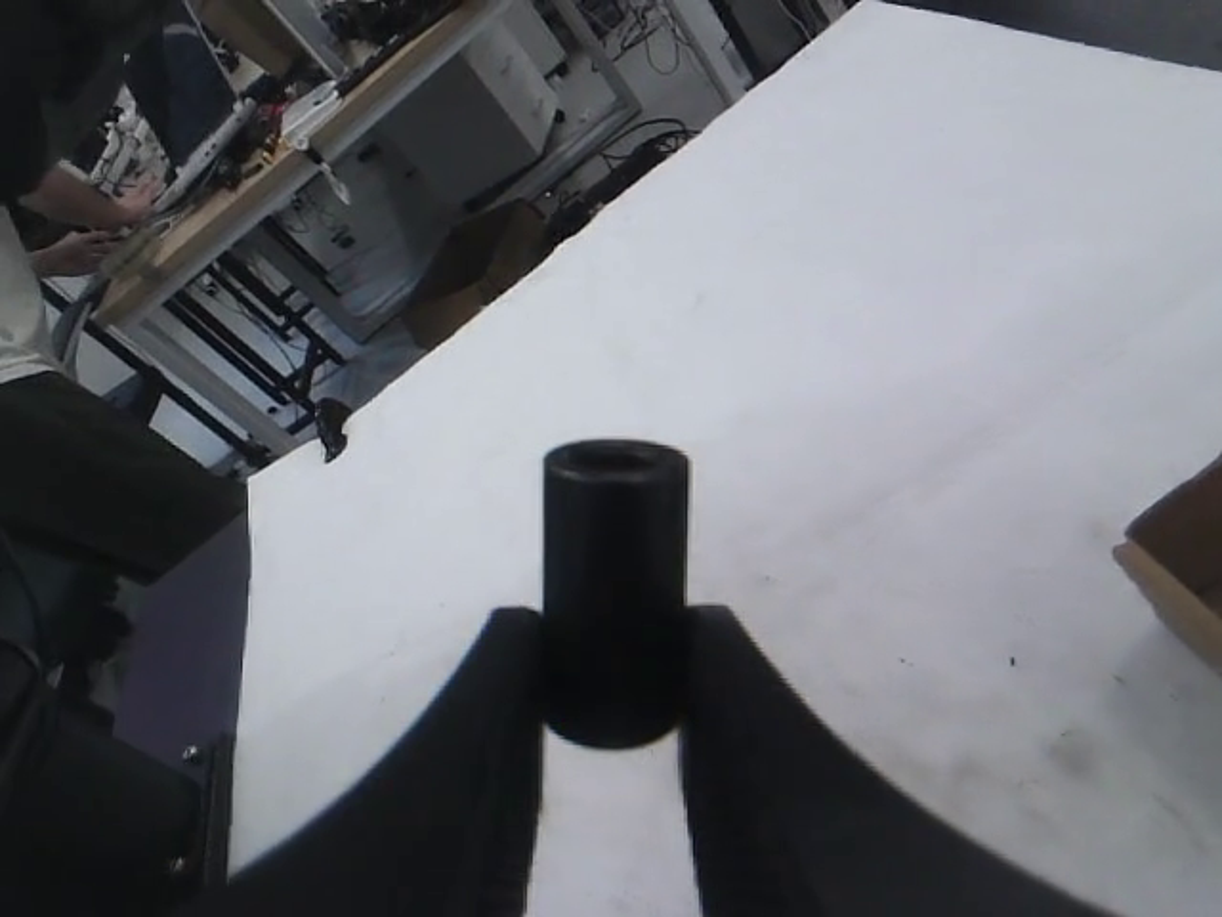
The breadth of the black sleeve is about 17 millimetres.
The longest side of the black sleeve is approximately 36 millimetres.
